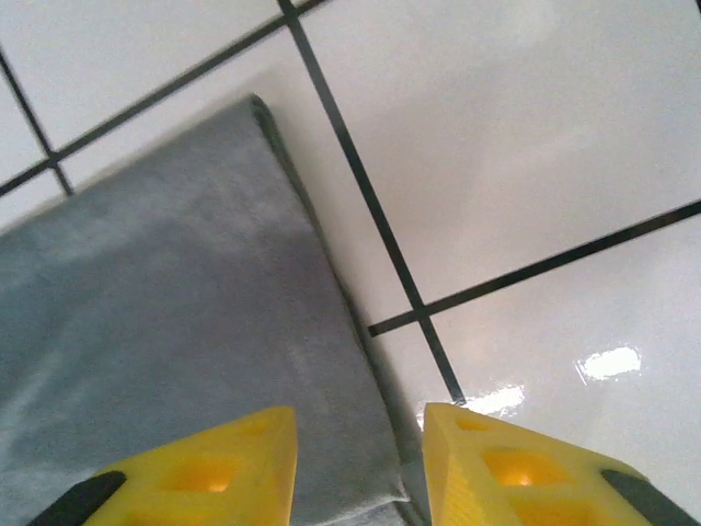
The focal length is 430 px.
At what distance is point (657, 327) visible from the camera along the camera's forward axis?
12.7cm

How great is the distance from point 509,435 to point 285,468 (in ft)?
0.136

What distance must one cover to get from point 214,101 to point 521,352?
12.7 cm

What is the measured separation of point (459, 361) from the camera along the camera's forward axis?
14.0cm

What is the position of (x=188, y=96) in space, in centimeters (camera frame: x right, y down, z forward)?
(-5.3, -5.6, 14.1)

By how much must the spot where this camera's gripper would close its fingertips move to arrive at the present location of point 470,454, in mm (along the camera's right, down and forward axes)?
(17, -5, -25)

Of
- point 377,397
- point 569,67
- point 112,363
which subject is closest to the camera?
point 569,67

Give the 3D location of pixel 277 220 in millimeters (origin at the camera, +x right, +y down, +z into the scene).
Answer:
(-24, -15, 141)

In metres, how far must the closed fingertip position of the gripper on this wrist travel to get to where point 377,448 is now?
0.063

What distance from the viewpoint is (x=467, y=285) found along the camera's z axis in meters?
0.136

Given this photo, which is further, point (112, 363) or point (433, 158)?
point (112, 363)

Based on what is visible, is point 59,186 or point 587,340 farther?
point 59,186

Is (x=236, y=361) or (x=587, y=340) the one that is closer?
(x=587, y=340)

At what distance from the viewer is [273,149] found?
0.135 meters

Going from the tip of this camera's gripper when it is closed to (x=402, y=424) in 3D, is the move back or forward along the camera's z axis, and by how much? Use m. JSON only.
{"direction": "forward", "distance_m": 0.055}

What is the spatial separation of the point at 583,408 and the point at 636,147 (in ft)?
0.262

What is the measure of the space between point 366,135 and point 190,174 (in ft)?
0.196

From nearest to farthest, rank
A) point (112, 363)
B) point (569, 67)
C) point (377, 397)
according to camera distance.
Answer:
point (569, 67)
point (377, 397)
point (112, 363)

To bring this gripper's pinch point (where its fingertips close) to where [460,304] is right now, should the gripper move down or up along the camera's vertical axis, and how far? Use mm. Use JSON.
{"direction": "up", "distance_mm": 23}

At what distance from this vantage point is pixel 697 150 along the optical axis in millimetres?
118

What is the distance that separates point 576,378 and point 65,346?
18.5 cm

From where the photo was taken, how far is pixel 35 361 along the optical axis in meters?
0.170

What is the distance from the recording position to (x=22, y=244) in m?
0.161

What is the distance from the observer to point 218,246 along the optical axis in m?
0.148

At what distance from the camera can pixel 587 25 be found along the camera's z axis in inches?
4.60

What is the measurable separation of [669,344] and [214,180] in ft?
0.491

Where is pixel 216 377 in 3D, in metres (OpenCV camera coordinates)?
(-0.049, 0.040, 0.158)
